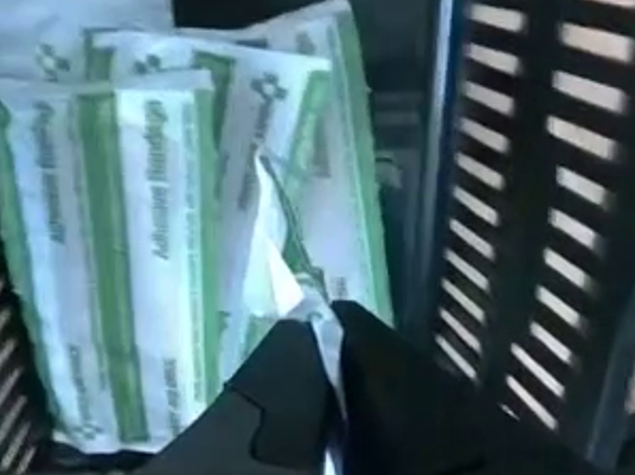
Q: Ranked by vertical place in the image, with rank 1 nearest the top edge, which of the white rectangular packet at 99,148 or the thin white packet at 33,5 has the lower-numbered rank?
A: The thin white packet.
Q: After flipping this image so top swaps with bottom, is the white rectangular packet at 99,148 on the right or left?
A: Left.
Q: Sliding a ruler held flat across the picture from its bottom edge upward, which of the white rectangular packet at 99,148 or the thin white packet at 33,5 does the ruler reach first?
A: The white rectangular packet.
